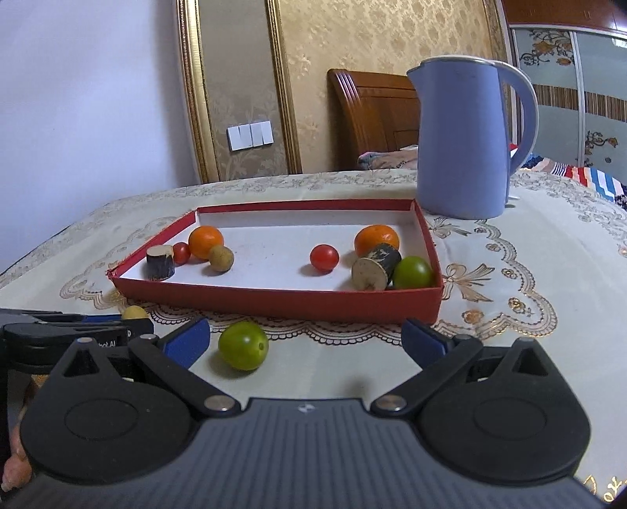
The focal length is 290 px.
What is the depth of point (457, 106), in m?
0.322
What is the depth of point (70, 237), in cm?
54.1
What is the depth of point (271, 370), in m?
0.186
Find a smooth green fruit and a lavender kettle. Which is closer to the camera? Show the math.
Smooth green fruit: at (243, 345), depth ≈ 17.7 cm
Lavender kettle: at (463, 137), depth ≈ 33.4 cm
Depths: 17.7 < 33.4
Closer to the camera: smooth green fruit
